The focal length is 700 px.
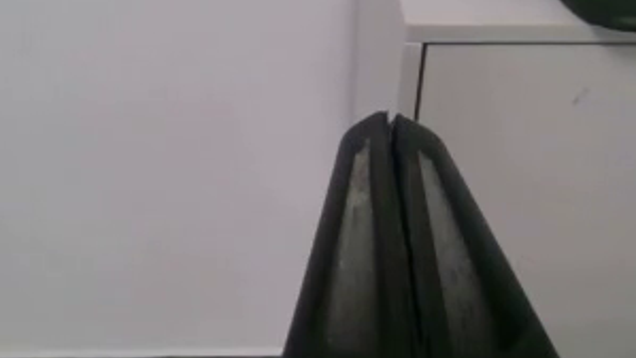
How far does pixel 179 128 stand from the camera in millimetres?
782

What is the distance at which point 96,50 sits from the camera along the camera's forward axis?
2.343 feet

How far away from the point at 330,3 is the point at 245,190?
0.265 metres

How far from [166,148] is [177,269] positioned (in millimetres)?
209

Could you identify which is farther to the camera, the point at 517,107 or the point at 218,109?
the point at 218,109

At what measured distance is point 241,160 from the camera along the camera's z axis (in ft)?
2.672

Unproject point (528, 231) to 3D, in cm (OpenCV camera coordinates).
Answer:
(14.2, 3.5, 47.1)

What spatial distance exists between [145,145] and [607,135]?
53.2 cm

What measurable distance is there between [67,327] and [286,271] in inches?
13.41

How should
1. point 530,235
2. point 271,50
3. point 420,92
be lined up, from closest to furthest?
point 420,92 → point 530,235 → point 271,50

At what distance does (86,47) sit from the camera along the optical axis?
714 mm

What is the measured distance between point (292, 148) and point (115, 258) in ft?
0.978

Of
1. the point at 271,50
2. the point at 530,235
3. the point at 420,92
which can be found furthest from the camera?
the point at 271,50

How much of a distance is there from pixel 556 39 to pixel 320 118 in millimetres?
430

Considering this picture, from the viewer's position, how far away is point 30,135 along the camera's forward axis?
2.564 ft

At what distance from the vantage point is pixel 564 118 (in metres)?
0.405

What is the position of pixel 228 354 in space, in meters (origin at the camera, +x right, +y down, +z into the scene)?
(-0.138, 0.268, 1.072)

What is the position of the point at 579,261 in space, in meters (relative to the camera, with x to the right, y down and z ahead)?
(0.187, 0.059, 0.497)

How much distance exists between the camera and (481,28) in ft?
1.185

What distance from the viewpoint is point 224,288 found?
97.0 centimetres

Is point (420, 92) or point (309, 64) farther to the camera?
point (309, 64)

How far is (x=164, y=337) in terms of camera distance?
1.042 meters

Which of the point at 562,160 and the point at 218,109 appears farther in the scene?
the point at 218,109
